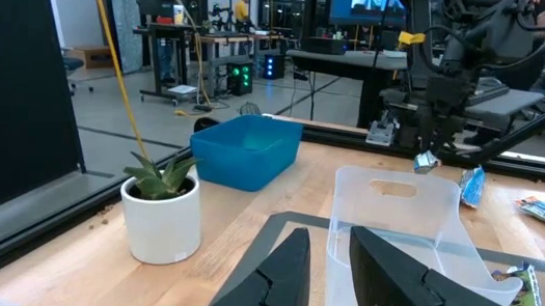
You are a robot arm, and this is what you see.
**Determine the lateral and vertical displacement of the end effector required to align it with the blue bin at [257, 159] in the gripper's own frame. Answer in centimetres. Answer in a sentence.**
The alignment correction needed for the blue bin at [257, 159] in the gripper frame is 6.9 cm left and 8.9 cm down.

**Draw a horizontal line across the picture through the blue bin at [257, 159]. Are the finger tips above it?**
No.

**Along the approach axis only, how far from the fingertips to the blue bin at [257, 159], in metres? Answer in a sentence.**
In the gripper's forward direction, the gap from the tips to the blue bin at [257, 159] measures 0.386 m.

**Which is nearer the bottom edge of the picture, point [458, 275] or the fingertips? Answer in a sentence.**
Point [458, 275] is nearer the bottom of the picture than the fingertips.

